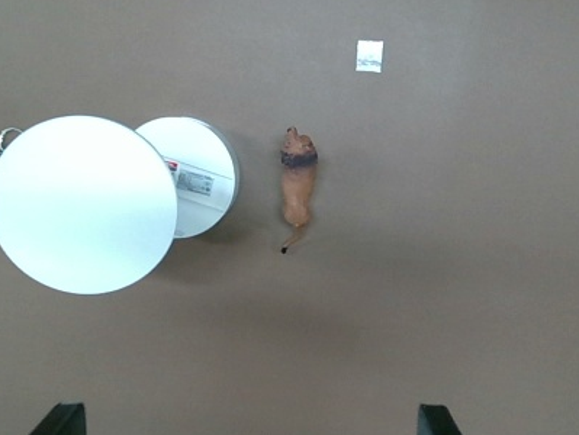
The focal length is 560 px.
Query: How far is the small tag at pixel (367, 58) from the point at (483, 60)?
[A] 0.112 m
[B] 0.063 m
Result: A
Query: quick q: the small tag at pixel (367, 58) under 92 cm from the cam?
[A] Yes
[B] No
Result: A
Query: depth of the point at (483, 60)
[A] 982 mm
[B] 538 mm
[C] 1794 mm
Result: B
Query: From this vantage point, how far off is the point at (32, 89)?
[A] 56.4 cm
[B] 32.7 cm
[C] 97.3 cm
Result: A
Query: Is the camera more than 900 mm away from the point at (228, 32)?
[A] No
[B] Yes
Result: A
